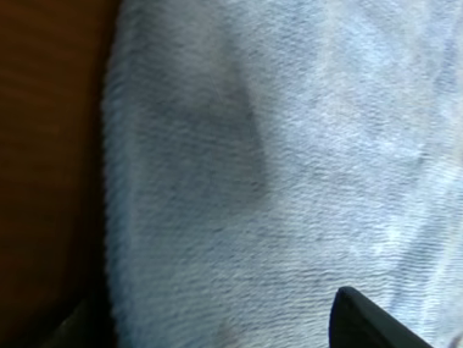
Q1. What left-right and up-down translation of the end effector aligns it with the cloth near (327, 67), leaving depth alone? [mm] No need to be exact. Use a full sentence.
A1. To face the cloth head-on, the hand should translate 39 mm to the right and 44 mm up.

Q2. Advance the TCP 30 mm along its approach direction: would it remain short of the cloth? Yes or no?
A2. yes

